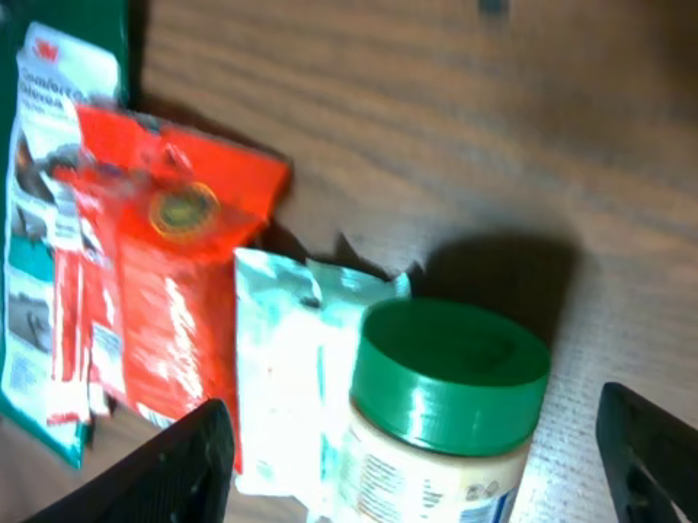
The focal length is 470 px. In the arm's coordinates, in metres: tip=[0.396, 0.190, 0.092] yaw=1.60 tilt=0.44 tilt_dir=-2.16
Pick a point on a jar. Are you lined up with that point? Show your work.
Jar: at (451, 372)
Where the gripper would land: (482, 323)
Offset right in the image ≈ -0.002 m
Offset up in the image ≈ -0.006 m
Image right, in the arm's axes = (cos(yaw), sin(yaw)) = (cos(1.60), sin(1.60)) = (-0.029, 1.000)
Image up, in the arm's axes = (-sin(yaw), cos(yaw)) = (-1.000, -0.029)
Move = offset right × image right + offset up × image up = -0.002 × (-0.029, 1.000) + (-0.006) × (-1.000, -0.029) = (0.006, -0.002) m
New position = tip + move = (0.396, 0.190) + (0.006, -0.002) = (0.402, 0.188) m
Distance to move = √(0.006² + (-0.002)²) = 0.006 m
Lined up (within 0.02 m)? 0.006 < 0.02, so yes
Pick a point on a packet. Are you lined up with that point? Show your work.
Packet: at (306, 302)
Where the gripper would land: (482, 323)
Offset right in the image ≈ -0.075 m
Offset up in the image ≈ -0.002 m
Image right, in the arm's axes = (cos(yaw), sin(yaw)) = (cos(1.60), sin(1.60)) = (-0.029, 1.000)
Image up, in the arm's axes = (-sin(yaw), cos(yaw)) = (-1.000, -0.029)
Move = offset right × image right + offset up × image up = -0.075 × (-0.029, 1.000) + (-0.002) × (-1.000, -0.029) = (0.004, -0.075) m
New position = tip + move = (0.396, 0.190) + (0.004, -0.075) = (0.400, 0.115) m
Distance to move = √(0.004² + (-0.075)²) = 0.075 m
Lined up (within 0.02 m)? 0.075 ≥ 0.02, so no
